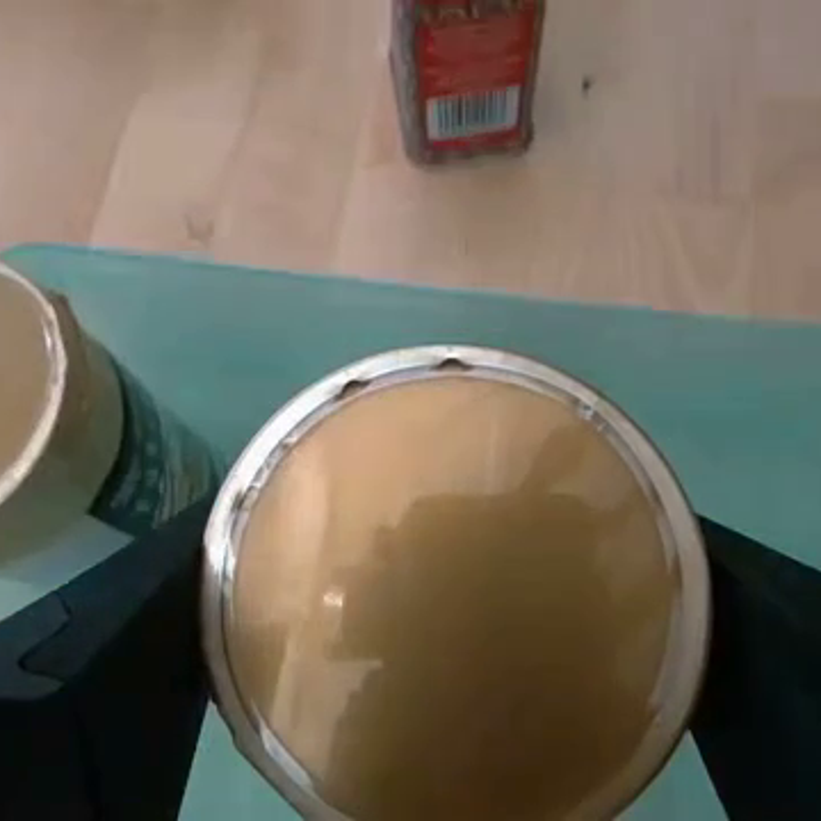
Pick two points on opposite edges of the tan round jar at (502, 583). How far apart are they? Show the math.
True size ≈ 5.7 cm
Edges: (206, 583), (708, 583)
Size in pixels = 708 - 206 = 502 px
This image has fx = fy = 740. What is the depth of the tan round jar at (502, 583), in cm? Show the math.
Distance from the camera = focal length · true size / size in pixels = 740 · 5.7 / 502 = 8.4 cm
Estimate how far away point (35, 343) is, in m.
0.136
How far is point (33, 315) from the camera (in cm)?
13.7
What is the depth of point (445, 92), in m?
0.238
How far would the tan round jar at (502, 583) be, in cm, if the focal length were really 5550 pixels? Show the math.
Distance from the camera = focal length · true size / size in pixels = 5550 · 5.7 / 502 = 63.0 cm
